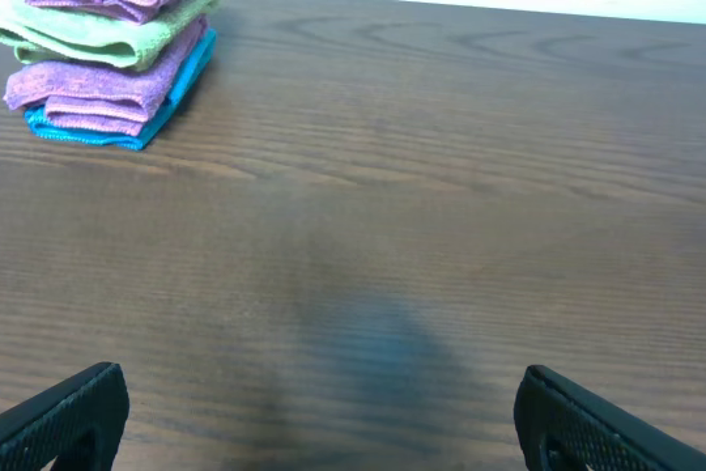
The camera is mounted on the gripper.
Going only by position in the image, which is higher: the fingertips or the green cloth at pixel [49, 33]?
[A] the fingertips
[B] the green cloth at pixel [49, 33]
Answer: B
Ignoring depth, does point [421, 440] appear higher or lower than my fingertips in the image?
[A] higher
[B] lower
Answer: B
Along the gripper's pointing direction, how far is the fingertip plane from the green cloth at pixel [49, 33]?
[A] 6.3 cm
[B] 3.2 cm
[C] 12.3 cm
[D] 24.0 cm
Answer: D
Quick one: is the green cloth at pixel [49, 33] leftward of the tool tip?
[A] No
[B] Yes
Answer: B
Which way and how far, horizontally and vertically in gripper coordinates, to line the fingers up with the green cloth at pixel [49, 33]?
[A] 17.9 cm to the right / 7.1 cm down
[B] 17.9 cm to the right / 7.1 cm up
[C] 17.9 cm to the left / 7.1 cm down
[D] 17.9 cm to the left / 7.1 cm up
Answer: D
